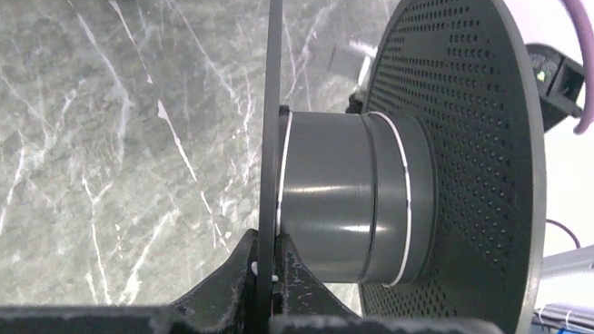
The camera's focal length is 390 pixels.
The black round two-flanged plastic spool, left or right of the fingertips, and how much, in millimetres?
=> Right by 64 millimeters
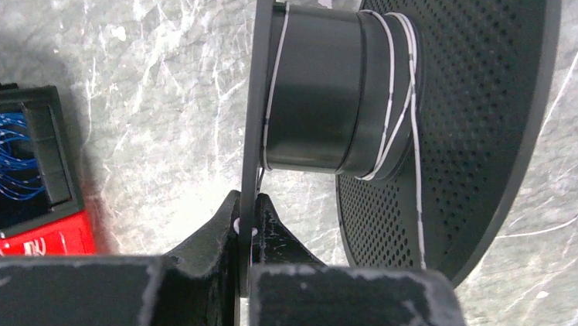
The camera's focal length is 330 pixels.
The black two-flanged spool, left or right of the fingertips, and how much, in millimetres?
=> Right by 70 millimeters
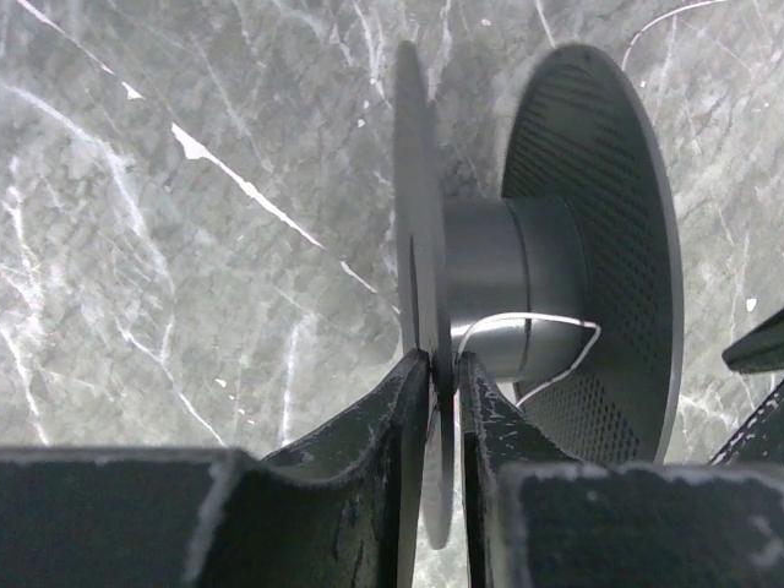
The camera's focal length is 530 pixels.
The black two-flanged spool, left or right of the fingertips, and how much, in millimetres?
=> Right by 42 millimeters
